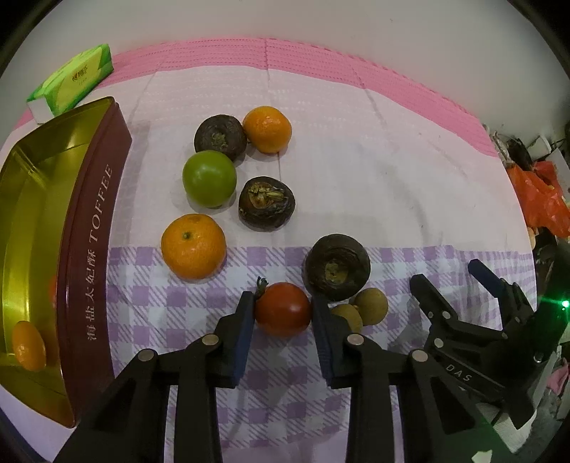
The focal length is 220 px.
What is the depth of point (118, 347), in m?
0.10
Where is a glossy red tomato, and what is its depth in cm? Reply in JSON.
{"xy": [284, 307], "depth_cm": 10.8}
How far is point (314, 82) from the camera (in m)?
0.23
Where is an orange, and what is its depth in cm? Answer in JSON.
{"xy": [192, 243], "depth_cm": 10.8}
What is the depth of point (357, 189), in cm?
17.7
